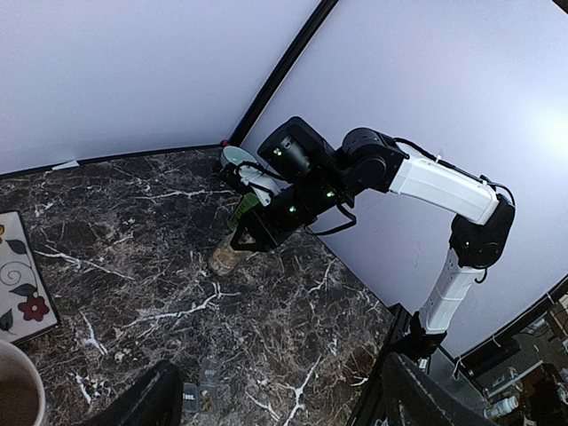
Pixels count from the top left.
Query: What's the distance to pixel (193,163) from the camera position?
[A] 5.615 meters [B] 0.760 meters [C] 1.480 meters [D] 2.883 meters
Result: [B] 0.760 meters
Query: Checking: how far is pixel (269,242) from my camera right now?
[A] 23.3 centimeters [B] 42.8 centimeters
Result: [B] 42.8 centimeters
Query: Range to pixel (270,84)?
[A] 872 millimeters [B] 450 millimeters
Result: [A] 872 millimeters
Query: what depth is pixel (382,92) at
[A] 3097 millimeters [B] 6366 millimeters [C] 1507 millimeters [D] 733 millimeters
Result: [D] 733 millimeters
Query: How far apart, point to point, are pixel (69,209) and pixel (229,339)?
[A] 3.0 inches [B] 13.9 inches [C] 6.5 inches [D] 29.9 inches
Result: [B] 13.9 inches
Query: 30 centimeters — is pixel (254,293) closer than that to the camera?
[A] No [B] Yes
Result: [A] No
